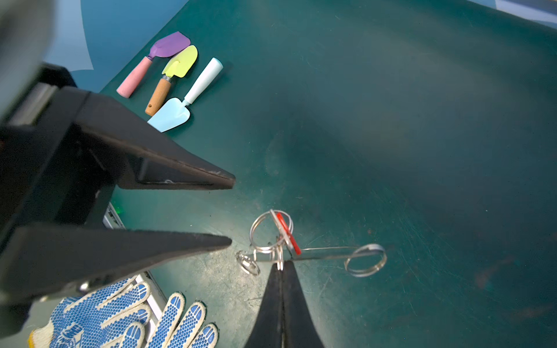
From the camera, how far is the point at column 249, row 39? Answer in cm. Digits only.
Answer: 44.8
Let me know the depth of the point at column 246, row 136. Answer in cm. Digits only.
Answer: 37.3
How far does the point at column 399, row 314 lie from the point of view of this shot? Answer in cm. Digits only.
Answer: 25.0
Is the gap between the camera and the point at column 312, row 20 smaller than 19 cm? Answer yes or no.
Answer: No
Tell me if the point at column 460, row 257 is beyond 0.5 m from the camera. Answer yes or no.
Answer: No
